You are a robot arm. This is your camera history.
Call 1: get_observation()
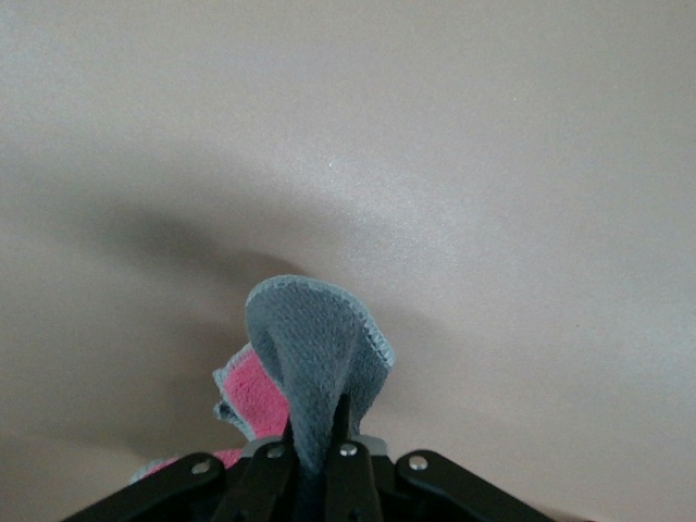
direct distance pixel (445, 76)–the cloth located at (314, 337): 14.7 cm
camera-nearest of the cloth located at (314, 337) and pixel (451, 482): pixel (451, 482)
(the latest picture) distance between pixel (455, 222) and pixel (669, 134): 12.5 cm
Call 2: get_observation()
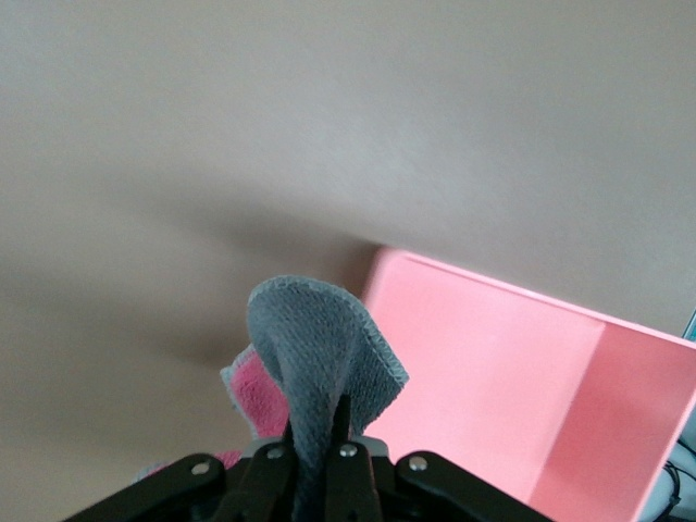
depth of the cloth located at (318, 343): 13.8 cm
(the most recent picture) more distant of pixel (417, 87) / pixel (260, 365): pixel (417, 87)
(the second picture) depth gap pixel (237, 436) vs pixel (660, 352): 5.8 cm
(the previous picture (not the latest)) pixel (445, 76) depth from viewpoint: 20.3 cm
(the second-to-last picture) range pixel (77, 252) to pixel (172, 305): 4.9 cm
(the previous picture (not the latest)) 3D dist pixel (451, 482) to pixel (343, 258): 12.3 cm
